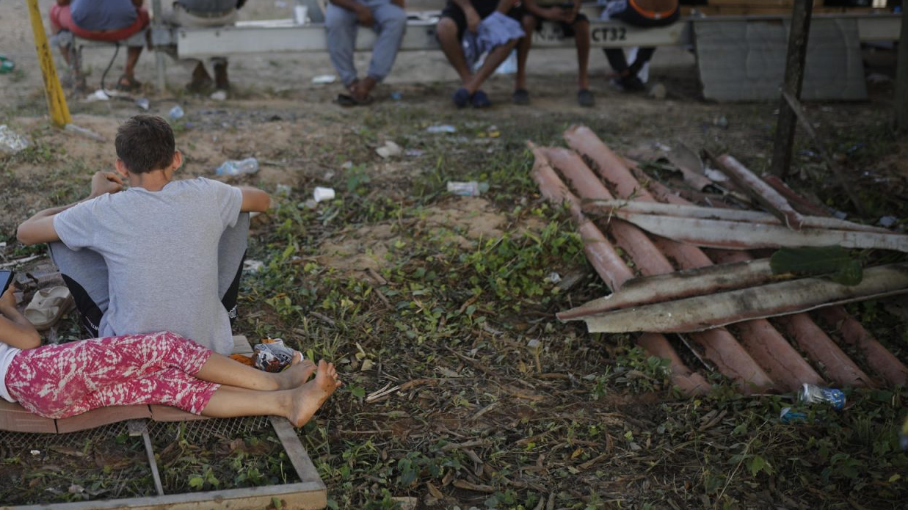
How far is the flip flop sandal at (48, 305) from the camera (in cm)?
361.9
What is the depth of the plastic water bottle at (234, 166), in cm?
539.1
